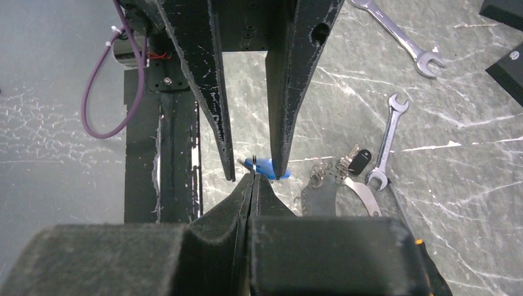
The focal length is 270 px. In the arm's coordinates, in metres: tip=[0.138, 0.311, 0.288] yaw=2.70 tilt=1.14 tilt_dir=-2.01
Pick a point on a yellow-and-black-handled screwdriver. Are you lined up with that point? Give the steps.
Yellow-and-black-handled screwdriver: pixel (438, 280)
Spot straight below the gripper: (264, 206)
Gap right in the image ~ 0.244 m
Gap up in the image ~ -0.102 m
Image right, in the arm's axes = (cos(yaw), sin(yaw)) = (cos(2.70), sin(2.70)) = (-0.904, 0.427)
Image up, in the arm's axes = (-sin(yaw), cos(yaw)) = (-0.427, -0.904)
Move = gap right * image right + gap up * image up = 0.244 * (-0.904, 0.427) + (-0.102) * (-0.427, -0.904) = (-0.177, 0.196) m
New position = tip + move = (0.138, 0.311) + (-0.177, 0.196) = (-0.039, 0.507) m
Distance to move = sqrt((-0.177)**2 + 0.196**2) = 0.264 m
Lined up (within 0.02 m)? 0.264 >= 0.02, so no
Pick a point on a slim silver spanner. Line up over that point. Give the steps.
Slim silver spanner: pixel (396, 110)
Spot straight below the gripper: (264, 206)
Gap right in the image ~ 0.225 m
Gap up in the image ~ 0.158 m
Image right, in the arm's axes = (cos(yaw), sin(yaw)) = (cos(2.70), sin(2.70)) = (-0.904, 0.427)
Image up, in the arm's axes = (-sin(yaw), cos(yaw)) = (-0.427, -0.904)
Move = gap right * image right + gap up * image up = 0.225 * (-0.904, 0.427) + 0.158 * (-0.427, -0.904) = (-0.271, -0.047) m
New position = tip + move = (0.138, 0.311) + (-0.271, -0.047) = (-0.133, 0.264) m
Distance to move = sqrt((-0.271)**2 + (-0.047)**2) = 0.275 m
Lined up before the move (within 0.02 m)? 0.275 >= 0.02, so no
